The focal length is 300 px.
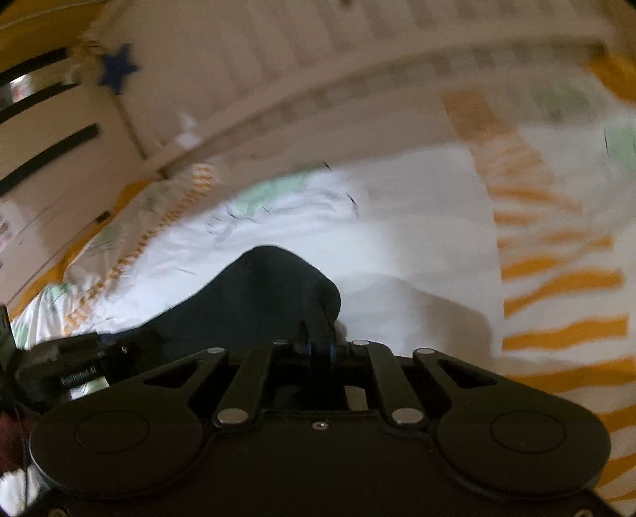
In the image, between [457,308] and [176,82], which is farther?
[176,82]

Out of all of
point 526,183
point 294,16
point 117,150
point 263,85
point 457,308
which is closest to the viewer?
point 457,308

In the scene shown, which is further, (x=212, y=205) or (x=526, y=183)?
(x=212, y=205)

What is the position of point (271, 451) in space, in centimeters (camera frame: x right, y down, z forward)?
(-0.9, 3.5, 4.7)

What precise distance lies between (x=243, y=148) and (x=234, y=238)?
566 millimetres

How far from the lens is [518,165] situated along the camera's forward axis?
0.29m

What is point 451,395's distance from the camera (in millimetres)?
61

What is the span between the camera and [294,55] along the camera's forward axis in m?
0.69

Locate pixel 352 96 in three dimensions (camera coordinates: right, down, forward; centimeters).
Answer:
(8.4, -44.7, 70.7)

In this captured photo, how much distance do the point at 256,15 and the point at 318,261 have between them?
2.671 feet

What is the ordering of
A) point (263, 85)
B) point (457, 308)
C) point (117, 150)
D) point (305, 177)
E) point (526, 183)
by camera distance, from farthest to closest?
point (117, 150) > point (263, 85) > point (305, 177) > point (526, 183) > point (457, 308)

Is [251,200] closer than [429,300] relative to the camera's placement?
No

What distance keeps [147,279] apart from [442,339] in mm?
486

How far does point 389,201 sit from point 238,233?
235 millimetres

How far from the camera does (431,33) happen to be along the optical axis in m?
0.51

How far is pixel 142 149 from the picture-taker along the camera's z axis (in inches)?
42.08

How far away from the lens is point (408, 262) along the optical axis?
9.42 inches

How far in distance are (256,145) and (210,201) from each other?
0.790 ft

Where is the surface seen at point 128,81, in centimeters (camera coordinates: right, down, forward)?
(-79.9, -75.1, 86.5)

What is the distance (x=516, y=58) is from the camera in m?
0.48

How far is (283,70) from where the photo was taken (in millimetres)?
725

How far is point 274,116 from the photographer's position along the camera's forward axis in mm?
812

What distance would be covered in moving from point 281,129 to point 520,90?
2.164 feet
